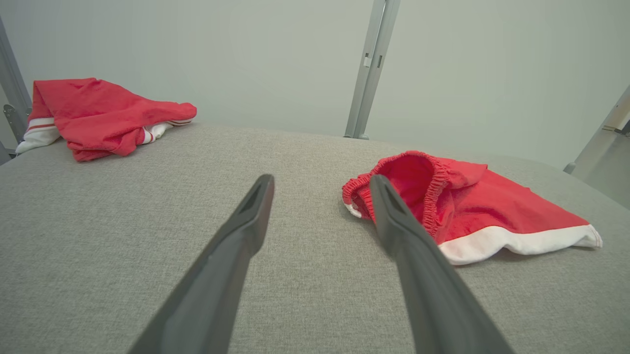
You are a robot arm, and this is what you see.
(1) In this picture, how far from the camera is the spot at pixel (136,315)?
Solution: 0.167 m
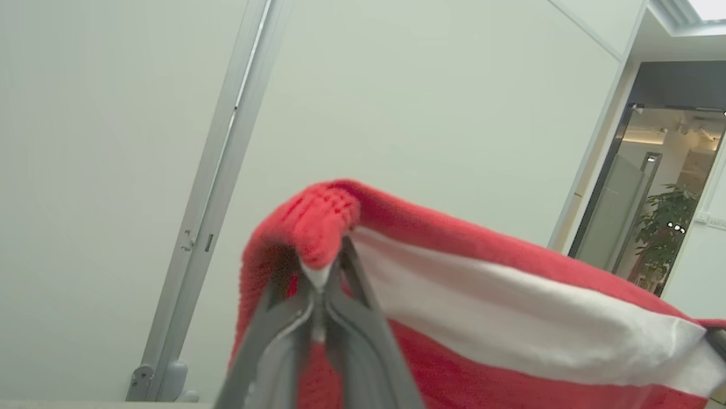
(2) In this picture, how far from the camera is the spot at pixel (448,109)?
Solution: 1.049 m
